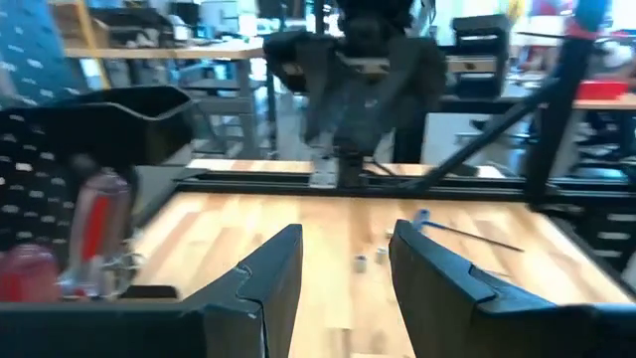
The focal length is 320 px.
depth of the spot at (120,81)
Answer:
3184 millimeters
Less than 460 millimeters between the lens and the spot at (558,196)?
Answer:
No
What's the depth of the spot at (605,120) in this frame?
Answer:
2437 millimeters
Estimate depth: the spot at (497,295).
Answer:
60 millimeters
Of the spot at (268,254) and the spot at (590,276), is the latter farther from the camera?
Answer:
Yes
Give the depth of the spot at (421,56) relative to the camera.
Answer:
201 millimeters
